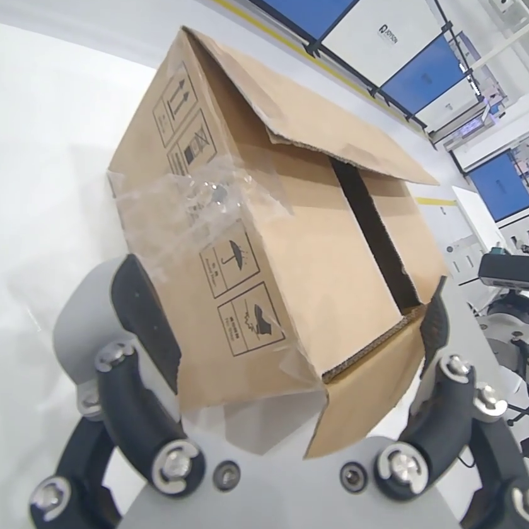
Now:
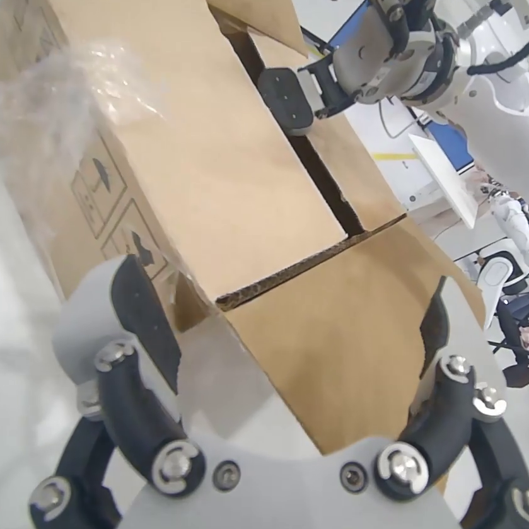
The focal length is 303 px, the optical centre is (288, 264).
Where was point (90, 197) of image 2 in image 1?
[218, 266]
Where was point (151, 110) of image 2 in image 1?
[279, 207]
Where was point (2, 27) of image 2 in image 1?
[154, 110]
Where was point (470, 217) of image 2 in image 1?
hidden
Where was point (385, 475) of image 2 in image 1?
on the gripper
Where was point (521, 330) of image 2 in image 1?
out of view
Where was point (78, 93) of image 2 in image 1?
[228, 191]
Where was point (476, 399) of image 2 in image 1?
on the gripper
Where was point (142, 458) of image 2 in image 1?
on the gripper
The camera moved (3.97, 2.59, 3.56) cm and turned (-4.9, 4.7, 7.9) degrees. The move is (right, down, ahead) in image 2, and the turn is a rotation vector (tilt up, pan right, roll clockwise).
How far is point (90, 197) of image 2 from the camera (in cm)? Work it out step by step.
Same point in image 1: (218, 266)
Lens distortion: too large to triangulate
Depth ≈ 14.6 cm
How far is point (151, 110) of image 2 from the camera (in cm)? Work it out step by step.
Same point in image 1: (279, 207)
Lens distortion: small
Without the rotation = (279, 207) rotated by (4.9, -4.7, -7.9) degrees = (244, 183)
Shift in x = 244 - 151 = 93 px
Pixels from centre = 244 - 288 = -44 px
Depth = (focal length * move right - pixels from centre * move ahead) / shift = (303 * 3.97 - (-44) * 3.56) / 93 = (1202.91 - (-156.64)) / 93 = 1359.55 / 93 = 14.6 cm
